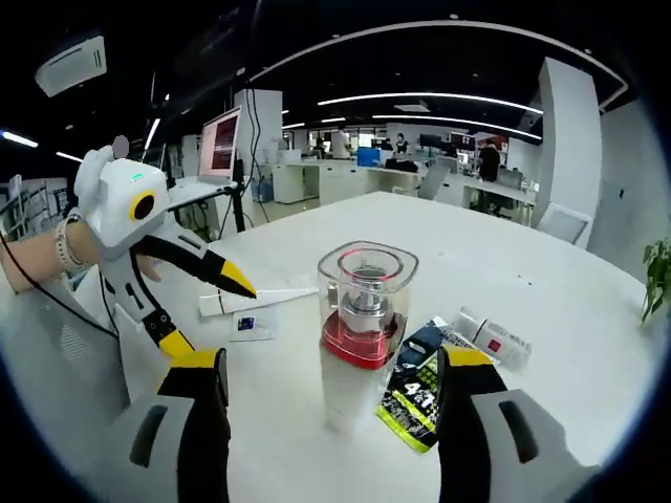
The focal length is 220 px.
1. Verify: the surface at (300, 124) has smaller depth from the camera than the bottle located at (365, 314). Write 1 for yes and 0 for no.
0
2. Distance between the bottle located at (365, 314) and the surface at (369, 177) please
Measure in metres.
That's roughly 2.591 m.
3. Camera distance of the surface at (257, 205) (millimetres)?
That's 3584 mm.
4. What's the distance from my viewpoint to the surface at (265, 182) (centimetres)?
Approximately 360.1 cm.
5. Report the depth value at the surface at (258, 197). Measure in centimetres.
Somewhere near 365.8 cm.
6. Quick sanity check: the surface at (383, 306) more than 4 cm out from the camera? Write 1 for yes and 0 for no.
1
